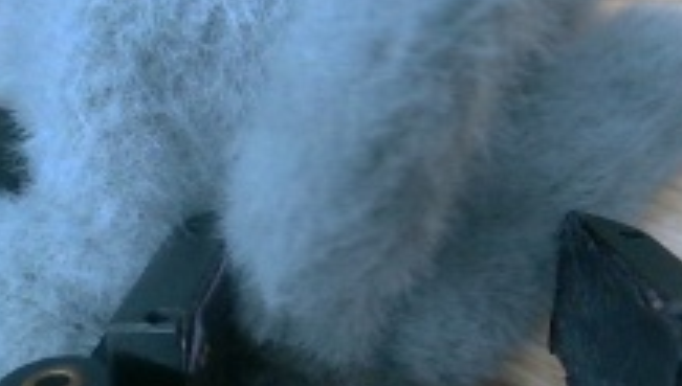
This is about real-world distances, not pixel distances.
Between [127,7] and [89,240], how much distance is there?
1.40 inches

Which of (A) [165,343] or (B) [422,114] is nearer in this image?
(A) [165,343]

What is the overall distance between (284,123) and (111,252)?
3.0 centimetres

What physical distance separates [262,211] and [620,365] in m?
0.046

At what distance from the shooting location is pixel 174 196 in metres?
0.093

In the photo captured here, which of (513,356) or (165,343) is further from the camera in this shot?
(513,356)

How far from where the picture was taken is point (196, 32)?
102mm

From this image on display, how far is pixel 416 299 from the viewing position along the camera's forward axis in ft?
0.310

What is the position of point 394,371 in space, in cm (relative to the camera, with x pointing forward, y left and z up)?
(9.3, -0.7, -2.5)

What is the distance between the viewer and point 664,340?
0.224 feet

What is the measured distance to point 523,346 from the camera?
0.097m

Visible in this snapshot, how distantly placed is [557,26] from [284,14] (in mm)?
47

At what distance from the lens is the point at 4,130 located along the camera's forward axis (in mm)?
95

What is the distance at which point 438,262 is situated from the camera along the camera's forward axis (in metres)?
0.097

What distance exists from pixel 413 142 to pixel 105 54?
50 millimetres

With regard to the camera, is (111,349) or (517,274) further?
(517,274)

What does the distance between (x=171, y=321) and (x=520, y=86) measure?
0.224ft

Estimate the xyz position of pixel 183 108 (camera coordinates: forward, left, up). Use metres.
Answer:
(0.102, 0.023, 0.012)

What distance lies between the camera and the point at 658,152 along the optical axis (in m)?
0.100

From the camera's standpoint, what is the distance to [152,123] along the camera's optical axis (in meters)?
0.102

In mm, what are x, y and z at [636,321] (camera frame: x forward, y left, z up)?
(74, -32, -14)
